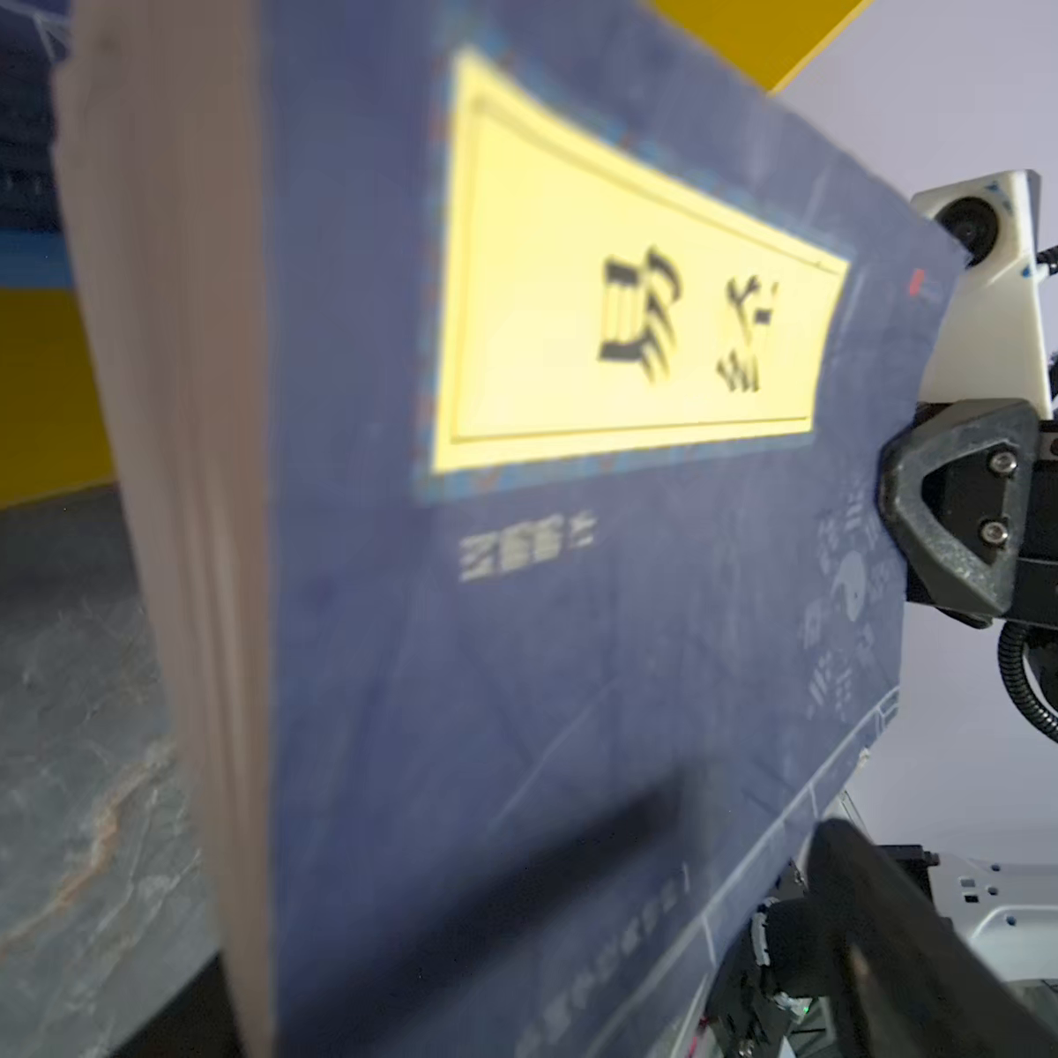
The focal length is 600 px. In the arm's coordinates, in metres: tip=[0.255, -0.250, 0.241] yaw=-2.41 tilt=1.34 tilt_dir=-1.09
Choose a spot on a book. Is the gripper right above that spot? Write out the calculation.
Book: pixel (515, 314)
Spot straight below the gripper: (107, 1020)
Offset right in the picture ≈ -0.059 m (measured in the arm's xy plane; from this camera angle, the point appears right of the landing spot)
Offset up in the picture ≈ 0.023 m
Picture right, in the arm's axes = (cos(yaw), sin(yaw)) = (cos(-2.41), sin(-2.41)) = (-0.744, -0.668)
Picture up, in the arm's axes = (-sin(yaw), cos(yaw)) = (0.668, -0.744)
Move = offset right × picture right + offset up × picture up = -0.059 × (-0.744, -0.668) + 0.023 × (0.668, -0.744) = (0.059, 0.022) m
New position = tip + move = (0.255, -0.250) + (0.059, 0.022) = (0.314, -0.228) m
Distance to move = √(0.059² + 0.022²) = 0.063 m
Lined up (within 0.02 m)? 0.063 ≥ 0.02, so no
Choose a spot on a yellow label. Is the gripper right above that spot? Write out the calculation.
Yellow label: pixel (633, 310)
Spot straight below the gripper: (107, 1020)
Offset right in the picture ≈ -0.046 m (measured in the arm's xy plane; from this camera angle, the point appears right of the landing spot)
Offset up in the picture ≈ 0.034 m
Picture right, in the arm's axes = (cos(yaw), sin(yaw)) = (cos(-2.41), sin(-2.41)) = (-0.744, -0.668)
Picture up, in the arm's axes = (-sin(yaw), cos(yaw)) = (0.668, -0.744)
Move = offset right × picture right + offset up × picture up = -0.046 × (-0.744, -0.668) + 0.034 × (0.668, -0.744) = (0.057, 0.005) m
New position = tip + move = (0.255, -0.250) + (0.057, 0.005) = (0.312, -0.245) m
Distance to move = √(0.057² + 0.005²) = 0.057 m
Lined up (within 0.02 m)? 0.057 ≥ 0.02, so no
